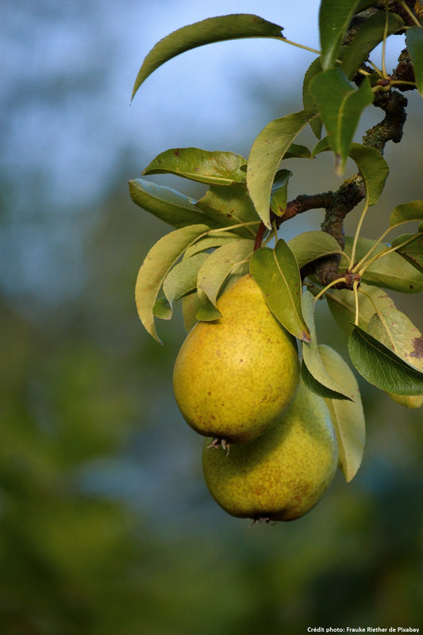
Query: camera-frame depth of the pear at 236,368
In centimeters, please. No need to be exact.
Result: 52 cm
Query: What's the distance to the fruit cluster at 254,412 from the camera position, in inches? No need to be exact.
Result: 20 in
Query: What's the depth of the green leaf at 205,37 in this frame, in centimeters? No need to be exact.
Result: 51 cm
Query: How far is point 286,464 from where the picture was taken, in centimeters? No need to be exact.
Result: 58 cm
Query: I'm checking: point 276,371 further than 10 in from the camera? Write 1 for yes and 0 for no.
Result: 1
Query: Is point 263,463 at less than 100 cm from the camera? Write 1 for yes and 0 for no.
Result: 1
